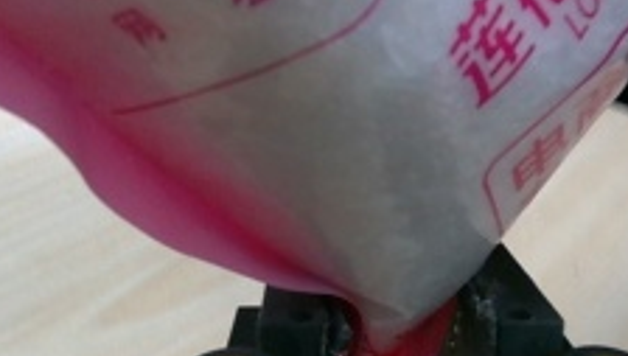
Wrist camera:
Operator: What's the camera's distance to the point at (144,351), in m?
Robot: 0.169 meters or so.
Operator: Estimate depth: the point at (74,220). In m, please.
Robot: Looks like 0.217 meters.
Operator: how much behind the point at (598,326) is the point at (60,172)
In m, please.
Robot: The point at (60,172) is 0.056 meters farther back.
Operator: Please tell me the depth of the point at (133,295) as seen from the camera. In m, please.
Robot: About 0.187 meters.
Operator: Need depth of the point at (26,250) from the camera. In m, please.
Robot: 0.203 meters, roughly.
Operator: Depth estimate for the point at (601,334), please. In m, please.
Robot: Depth: 0.182 meters.
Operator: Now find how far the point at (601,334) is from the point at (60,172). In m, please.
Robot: Close to 0.203 meters.
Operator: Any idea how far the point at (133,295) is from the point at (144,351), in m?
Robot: Close to 0.024 meters.
